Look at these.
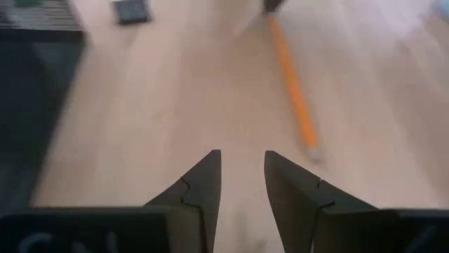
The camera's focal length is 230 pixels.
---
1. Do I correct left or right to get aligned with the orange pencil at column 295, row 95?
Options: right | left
right
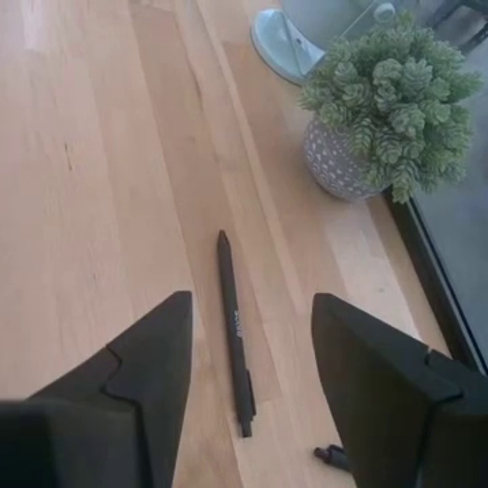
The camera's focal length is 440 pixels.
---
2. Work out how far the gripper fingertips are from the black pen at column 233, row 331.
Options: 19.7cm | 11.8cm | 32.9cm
19.7cm
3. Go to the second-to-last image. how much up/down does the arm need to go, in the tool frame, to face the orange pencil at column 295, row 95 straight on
up 1.2cm
